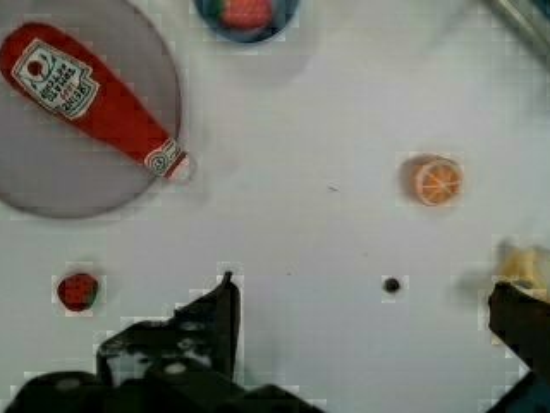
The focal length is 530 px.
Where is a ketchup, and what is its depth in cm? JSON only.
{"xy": [48, 66], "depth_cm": 47.9}
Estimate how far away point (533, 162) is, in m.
0.574
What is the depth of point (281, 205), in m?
0.567
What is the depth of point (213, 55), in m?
0.546
